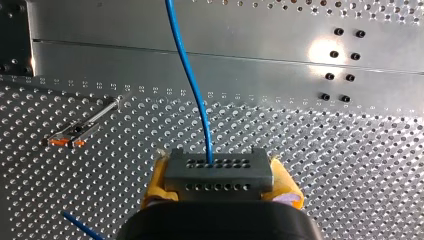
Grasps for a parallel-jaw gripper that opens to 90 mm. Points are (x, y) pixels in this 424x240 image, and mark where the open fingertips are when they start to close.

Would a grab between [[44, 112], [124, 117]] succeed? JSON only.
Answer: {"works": false, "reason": "misses"}

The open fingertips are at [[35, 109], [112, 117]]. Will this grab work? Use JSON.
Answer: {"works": false, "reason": "misses"}

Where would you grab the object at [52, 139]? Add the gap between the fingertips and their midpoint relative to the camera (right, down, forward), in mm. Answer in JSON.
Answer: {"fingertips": [[34, 130], [112, 138]], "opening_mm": 80, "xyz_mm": [-145, 6, 314]}

